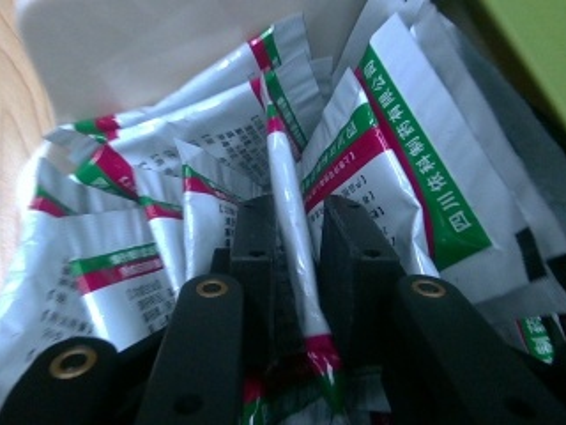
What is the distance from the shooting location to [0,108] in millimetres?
175

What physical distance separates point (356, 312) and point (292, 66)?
7.0 cm

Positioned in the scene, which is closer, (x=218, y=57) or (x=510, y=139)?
(x=510, y=139)

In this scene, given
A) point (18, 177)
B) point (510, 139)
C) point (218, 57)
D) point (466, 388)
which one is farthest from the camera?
point (18, 177)

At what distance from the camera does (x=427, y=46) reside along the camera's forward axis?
0.262ft

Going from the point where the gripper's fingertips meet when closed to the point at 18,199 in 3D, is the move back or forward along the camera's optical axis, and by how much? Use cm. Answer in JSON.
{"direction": "forward", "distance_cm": 5.1}

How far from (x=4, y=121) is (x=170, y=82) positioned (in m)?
0.122

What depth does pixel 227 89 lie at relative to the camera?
0.350ft

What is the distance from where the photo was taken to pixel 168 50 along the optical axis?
0.098 m

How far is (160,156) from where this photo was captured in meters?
0.096

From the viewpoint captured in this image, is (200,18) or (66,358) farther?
(200,18)

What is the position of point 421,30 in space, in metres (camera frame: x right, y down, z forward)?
(0.028, -0.037, 0.080)

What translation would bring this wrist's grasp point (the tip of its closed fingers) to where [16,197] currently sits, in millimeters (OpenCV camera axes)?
(-121, -13, 51)

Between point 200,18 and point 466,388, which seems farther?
point 200,18

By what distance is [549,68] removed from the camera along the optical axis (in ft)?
0.260

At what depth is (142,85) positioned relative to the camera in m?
0.103

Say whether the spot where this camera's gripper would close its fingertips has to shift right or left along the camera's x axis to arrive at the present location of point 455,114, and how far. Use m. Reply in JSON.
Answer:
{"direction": "right", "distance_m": 0.031}

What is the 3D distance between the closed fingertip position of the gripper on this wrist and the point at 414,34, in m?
0.059

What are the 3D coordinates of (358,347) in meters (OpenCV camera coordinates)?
(0.015, 0.027, 0.076)

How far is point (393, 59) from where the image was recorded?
0.272 feet

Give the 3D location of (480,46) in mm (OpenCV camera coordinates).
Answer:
(37, -31, 74)

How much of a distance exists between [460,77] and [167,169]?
0.069m

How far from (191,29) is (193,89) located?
0.016 metres

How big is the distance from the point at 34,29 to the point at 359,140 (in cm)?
7.5

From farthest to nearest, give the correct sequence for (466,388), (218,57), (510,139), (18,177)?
(18,177), (218,57), (510,139), (466,388)

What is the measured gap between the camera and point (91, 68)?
93 mm
